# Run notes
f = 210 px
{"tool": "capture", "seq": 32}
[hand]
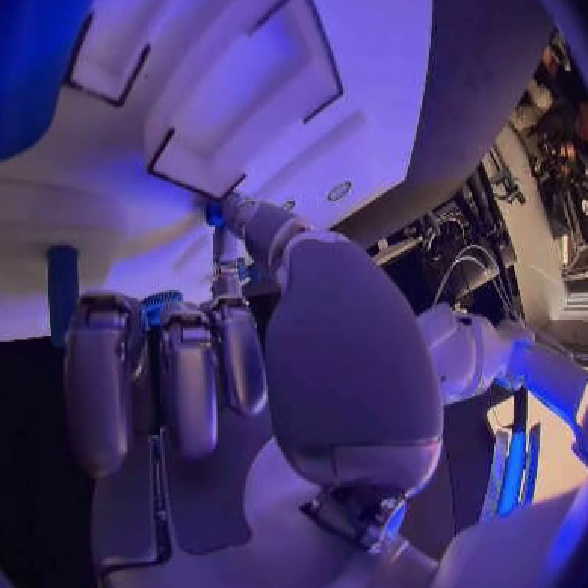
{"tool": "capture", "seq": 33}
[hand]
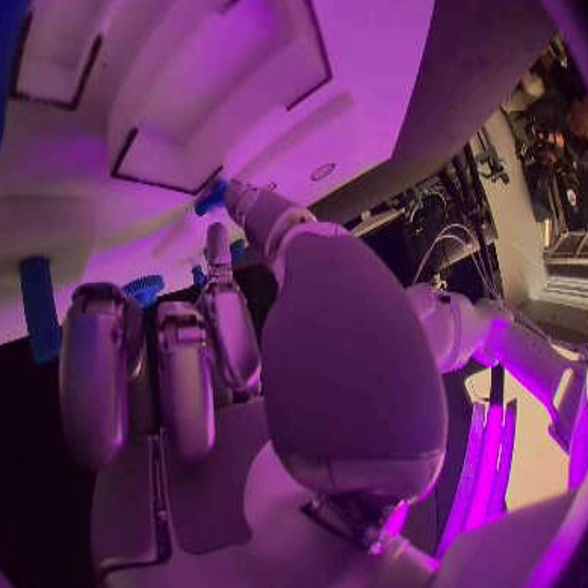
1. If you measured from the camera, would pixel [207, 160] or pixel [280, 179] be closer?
pixel [207, 160]
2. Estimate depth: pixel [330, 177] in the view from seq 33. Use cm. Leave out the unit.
18.7
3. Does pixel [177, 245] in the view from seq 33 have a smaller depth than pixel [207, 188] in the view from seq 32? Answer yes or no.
No.
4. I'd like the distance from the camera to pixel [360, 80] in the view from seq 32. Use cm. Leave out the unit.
7.9
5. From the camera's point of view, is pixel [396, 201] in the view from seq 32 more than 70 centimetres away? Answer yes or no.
No.
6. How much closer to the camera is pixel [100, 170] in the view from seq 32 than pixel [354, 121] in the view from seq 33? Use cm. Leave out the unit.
6.3
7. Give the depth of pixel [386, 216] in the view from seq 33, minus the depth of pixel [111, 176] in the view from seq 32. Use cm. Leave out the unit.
126.4
